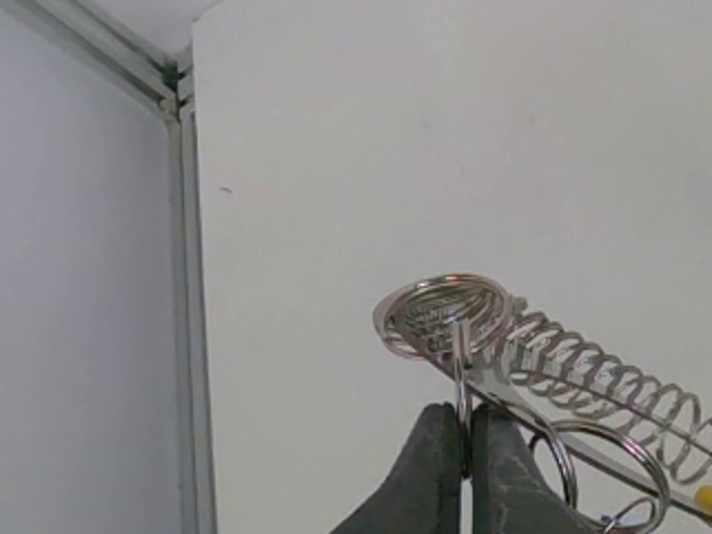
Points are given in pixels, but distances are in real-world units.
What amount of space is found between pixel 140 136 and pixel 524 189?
1.197 ft

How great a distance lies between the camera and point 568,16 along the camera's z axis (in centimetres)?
54.0

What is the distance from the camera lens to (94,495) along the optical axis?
0.575 m

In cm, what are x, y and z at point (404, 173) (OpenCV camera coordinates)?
(3.0, -5.4, 56.6)

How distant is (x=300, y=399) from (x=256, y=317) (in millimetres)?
71

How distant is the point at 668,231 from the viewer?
44.6cm

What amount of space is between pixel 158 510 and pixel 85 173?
24.1cm

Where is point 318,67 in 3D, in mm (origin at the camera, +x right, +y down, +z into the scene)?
(-23, -132, 653)

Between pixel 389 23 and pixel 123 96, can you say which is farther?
pixel 123 96

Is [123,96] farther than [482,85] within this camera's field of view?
Yes

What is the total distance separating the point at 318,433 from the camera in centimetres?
52.4

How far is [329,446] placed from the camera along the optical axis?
516mm

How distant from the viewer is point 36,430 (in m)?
0.561

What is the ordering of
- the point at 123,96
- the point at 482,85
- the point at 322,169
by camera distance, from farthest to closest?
the point at 123,96 > the point at 322,169 > the point at 482,85

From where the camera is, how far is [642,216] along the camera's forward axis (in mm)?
459

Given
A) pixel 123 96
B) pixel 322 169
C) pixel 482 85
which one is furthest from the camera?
pixel 123 96

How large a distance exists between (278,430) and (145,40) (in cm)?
37.7

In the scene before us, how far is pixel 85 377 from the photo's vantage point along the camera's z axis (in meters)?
0.609

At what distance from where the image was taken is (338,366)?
0.536m

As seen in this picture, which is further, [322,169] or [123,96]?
[123,96]

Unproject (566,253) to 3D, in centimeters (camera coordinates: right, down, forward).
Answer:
(10.7, -0.7, 47.6)

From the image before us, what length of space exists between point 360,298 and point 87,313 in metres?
0.195

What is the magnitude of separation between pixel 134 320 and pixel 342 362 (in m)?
0.194
